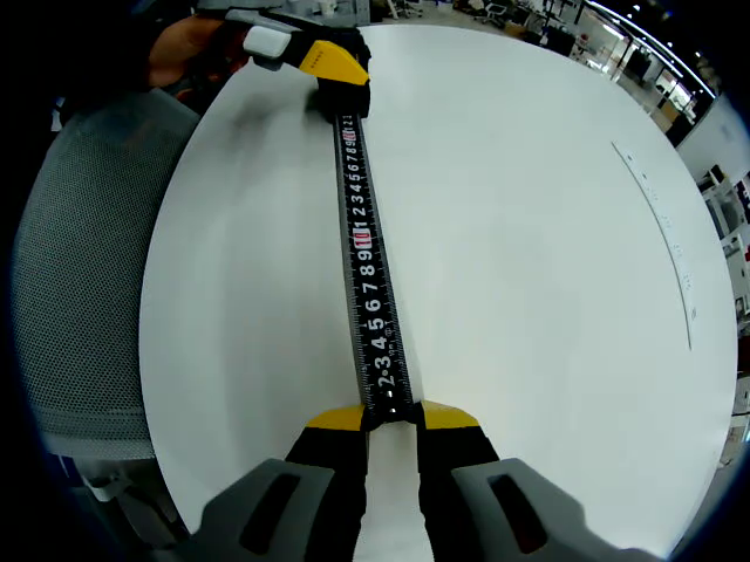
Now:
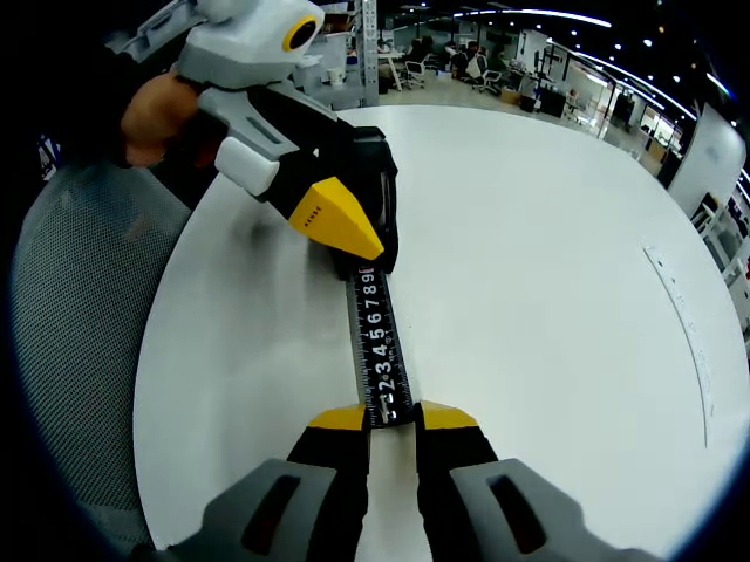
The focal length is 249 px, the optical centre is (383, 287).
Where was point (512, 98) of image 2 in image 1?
[517, 32]
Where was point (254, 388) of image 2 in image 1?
[259, 195]
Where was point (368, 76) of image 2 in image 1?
[359, 4]
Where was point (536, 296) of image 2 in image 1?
[485, 135]
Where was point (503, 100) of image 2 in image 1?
[507, 32]
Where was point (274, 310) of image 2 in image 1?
[278, 148]
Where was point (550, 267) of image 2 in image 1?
[501, 123]
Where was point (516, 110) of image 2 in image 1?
[519, 40]
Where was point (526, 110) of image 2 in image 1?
[531, 43]
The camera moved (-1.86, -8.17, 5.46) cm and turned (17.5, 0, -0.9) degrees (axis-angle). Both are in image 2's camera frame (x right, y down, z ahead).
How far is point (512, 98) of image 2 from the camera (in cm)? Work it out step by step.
Match in image 1: (517, 32)
Lens distortion: too large to triangulate
Depth ≈ 282.4 cm
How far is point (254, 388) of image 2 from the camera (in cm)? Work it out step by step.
Match in image 1: (259, 195)
Lens distortion: too large to triangulate
Depth ≈ 12.9 cm
